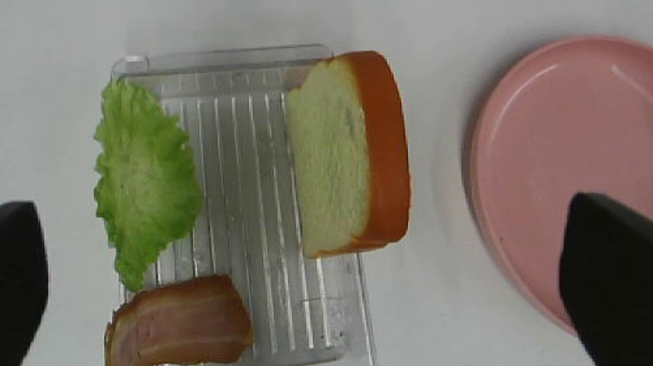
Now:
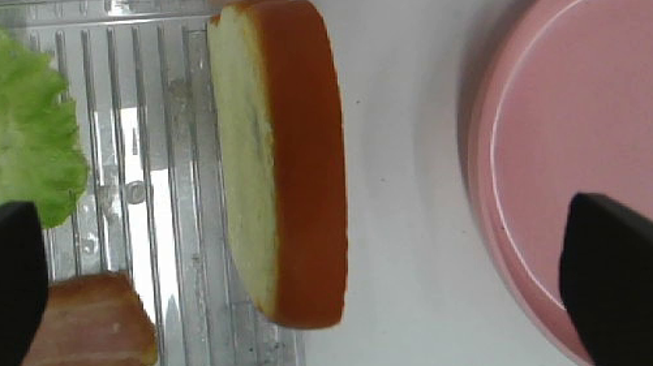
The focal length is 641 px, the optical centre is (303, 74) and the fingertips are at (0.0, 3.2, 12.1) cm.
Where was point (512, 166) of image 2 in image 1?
[504, 192]
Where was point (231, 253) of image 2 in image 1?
[306, 256]
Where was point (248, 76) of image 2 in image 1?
[341, 92]
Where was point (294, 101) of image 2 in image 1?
[375, 94]
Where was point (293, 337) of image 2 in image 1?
[357, 322]
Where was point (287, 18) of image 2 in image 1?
[364, 57]
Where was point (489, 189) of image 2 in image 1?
[491, 209]
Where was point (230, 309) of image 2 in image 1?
[305, 304]
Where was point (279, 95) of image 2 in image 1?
[366, 93]
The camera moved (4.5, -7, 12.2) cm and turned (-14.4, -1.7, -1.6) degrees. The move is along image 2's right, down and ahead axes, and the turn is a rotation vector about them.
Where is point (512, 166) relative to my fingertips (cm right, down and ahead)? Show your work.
In image 1: (504, 192)
Lens distortion: small
With the camera's turn undone = (504, 192) rotated by (14.4, 1.7, 1.6) degrees = (521, 36)
Shift in y = 36 - 166 = -130 px
Pixels from centre = 36 - 74 = -38 px
Depth = (focal length * move down - pixels from centre * move ahead) / shift = (641 * (-7) - (-38) * 12.2) / (-130) = (-4487 - (-463.6)) / (-130) = -4023.4 / (-130) = 30.9 cm
Right of the camera = (x - centre x) * depth / focal length = (512 - 303) * 30.9 / 641 = 10.1 cm
Down from the camera = (y - centre y) * depth / focal length = (166 - 74) * 30.9 / 641 = 4.4 cm
Offset = (right, down, depth) - fingertips = (10.1, 4.4, 30.9) - (0.0, 3.2, 12.1) = (10.1, 1.2, 18.8) cm
Between the fingers? no
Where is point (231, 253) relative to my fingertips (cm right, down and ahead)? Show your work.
In image 1: (306, 256)
Lens distortion: small
With the camera's turn undone = (306, 256) rotated by (14.4, 1.7, 1.6) degrees = (322, 91)
Shift in y = 91 - 253 = -162 px
Pixels from centre = 91 - 74 = 17 px
Depth = (focal length * move down - pixels from centre * move ahead) / shift = (641 * (-7) - 17 * 12.2) / (-162) = (-4487 - 207.4) / (-162) = -4694.4 / (-162) = 29.0 cm
Right of the camera = (x - centre x) * depth / focal length = (231 - 303) * 29.0 / 641 = -3.3 cm
Down from the camera = (y - centre y) * depth / focal length = (253 - 74) * 29.0 / 641 = 8.1 cm
Offset = (right, down, depth) - fingertips = (-3.3, 8.1, 29.0) - (0.0, 3.2, 12.1) = (-3.3, 4.9, 16.9) cm
Between the fingers? no
